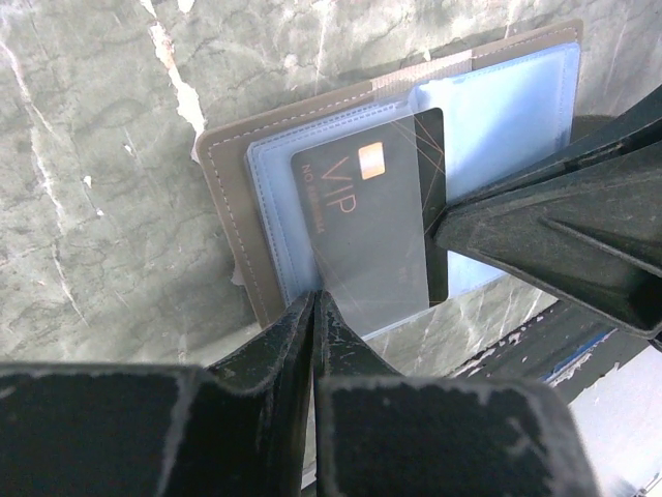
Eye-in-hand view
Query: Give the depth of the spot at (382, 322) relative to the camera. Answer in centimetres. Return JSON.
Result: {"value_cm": 17.0}
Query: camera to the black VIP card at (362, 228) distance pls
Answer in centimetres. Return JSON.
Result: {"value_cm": 14.4}
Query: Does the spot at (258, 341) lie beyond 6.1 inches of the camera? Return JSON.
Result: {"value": false}
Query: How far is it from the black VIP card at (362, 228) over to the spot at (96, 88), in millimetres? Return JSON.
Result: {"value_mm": 88}
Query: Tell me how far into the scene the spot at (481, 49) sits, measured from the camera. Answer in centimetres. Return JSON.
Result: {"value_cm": 14.6}
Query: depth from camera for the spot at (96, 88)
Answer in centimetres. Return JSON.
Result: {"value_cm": 10.0}
